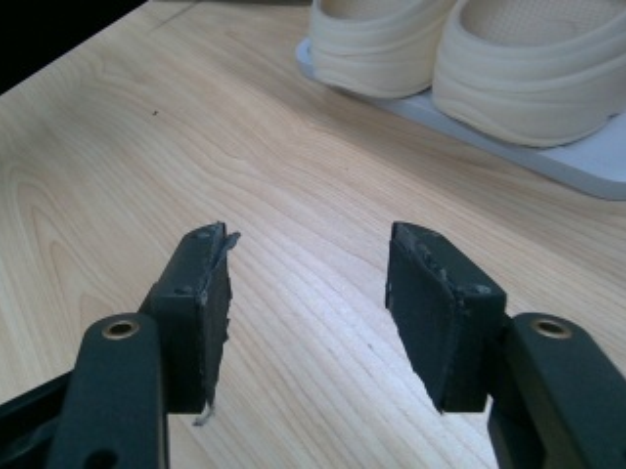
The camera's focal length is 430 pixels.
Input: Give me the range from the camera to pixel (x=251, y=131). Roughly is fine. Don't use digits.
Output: Twenty-nine centimetres
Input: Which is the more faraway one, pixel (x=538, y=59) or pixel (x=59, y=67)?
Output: Pixel (x=59, y=67)
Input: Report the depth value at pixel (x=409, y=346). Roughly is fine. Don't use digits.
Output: Nine centimetres
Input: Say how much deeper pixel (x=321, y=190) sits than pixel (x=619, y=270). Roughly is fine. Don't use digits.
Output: Six centimetres
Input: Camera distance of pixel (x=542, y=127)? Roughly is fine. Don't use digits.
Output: Twenty-one centimetres
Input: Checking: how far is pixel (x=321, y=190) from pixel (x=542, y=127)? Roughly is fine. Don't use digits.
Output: Eleven centimetres
